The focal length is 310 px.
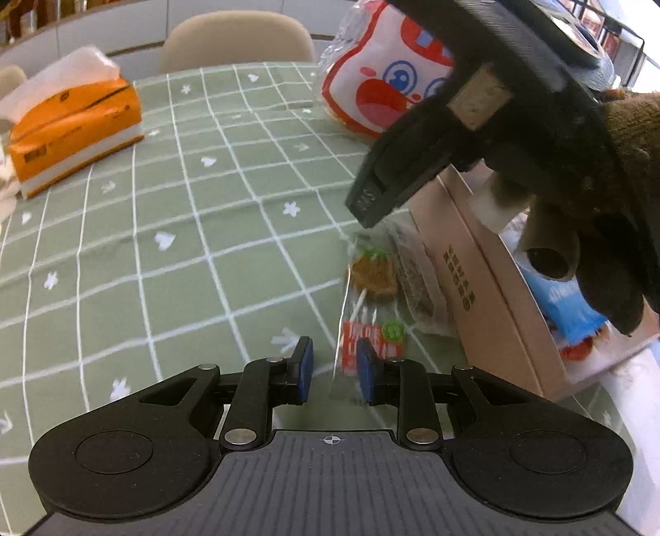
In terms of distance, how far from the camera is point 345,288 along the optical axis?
0.201m

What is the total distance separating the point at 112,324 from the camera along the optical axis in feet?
0.494

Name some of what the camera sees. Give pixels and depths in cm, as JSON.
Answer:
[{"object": "bench", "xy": [173, 264], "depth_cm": 18.7}, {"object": "blue packet", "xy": [565, 301], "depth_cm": 16.2}, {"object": "cardboard box", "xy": [474, 280], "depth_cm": 17.9}, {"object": "lollipop packet", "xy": [369, 313], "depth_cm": 19.2}]

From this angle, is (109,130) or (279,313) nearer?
(279,313)

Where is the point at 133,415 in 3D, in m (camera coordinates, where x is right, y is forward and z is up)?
(-0.049, 0.059, -0.036)

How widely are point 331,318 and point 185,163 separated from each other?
204 mm

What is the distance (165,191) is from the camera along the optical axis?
0.229 m

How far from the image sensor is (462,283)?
193mm

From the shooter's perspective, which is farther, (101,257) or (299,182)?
(299,182)

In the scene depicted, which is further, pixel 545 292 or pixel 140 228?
pixel 140 228

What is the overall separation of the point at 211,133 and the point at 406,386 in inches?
12.69

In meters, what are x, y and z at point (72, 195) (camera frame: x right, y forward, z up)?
(-0.242, 0.207, 0.073)

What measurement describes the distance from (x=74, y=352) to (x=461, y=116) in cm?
22.5

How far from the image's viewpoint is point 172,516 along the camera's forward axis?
3.5 cm

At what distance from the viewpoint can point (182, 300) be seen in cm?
17.2

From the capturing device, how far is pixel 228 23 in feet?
1.688

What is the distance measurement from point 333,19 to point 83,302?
1.296 meters

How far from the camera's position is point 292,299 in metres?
0.189
